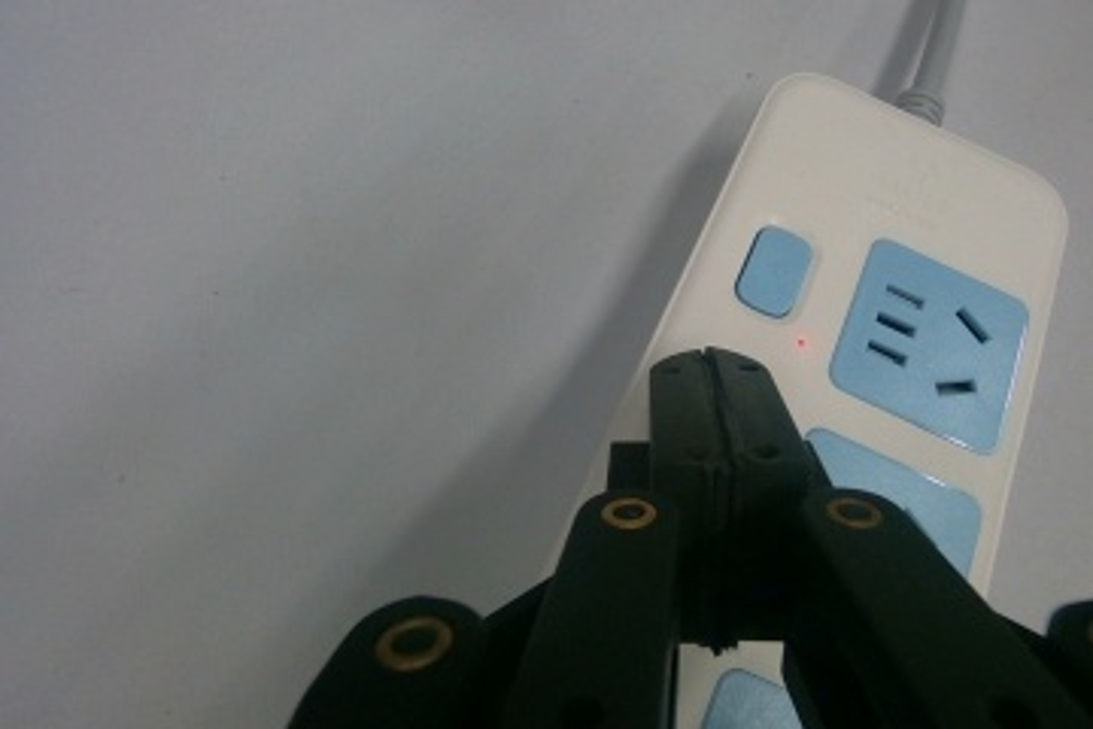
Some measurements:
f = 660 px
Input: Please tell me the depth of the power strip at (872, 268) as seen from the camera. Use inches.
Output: 5.1
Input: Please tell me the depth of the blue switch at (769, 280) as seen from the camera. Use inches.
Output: 5.0
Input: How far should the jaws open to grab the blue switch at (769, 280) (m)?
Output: 0.012
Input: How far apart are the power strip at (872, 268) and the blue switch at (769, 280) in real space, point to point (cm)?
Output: 2.1
